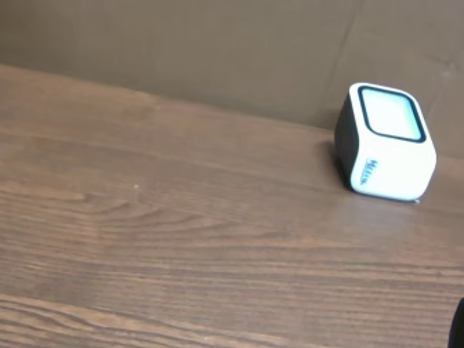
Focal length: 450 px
Q: Can you tell whether the scanner is broader than 9 inches? Return a boolean.
A: False
